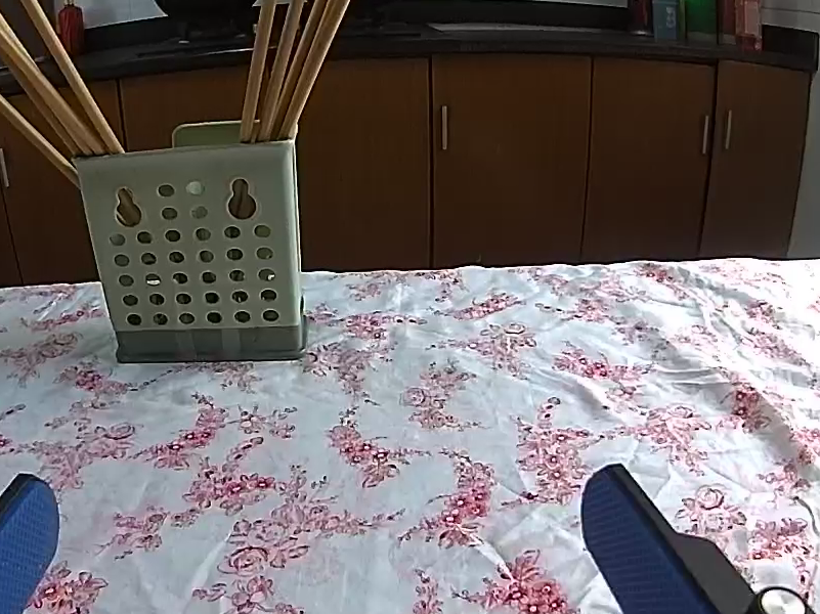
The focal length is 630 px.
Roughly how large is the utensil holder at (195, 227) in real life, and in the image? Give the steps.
Real span: about 15.6 cm
Edge pixels: (183, 125), (198, 361)
Span in pixels = sqrt((198 - 183)^2 + (361 - 125)^2) = 236 px
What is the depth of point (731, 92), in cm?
138.4
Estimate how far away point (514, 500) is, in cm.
27.7
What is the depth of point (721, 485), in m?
0.262
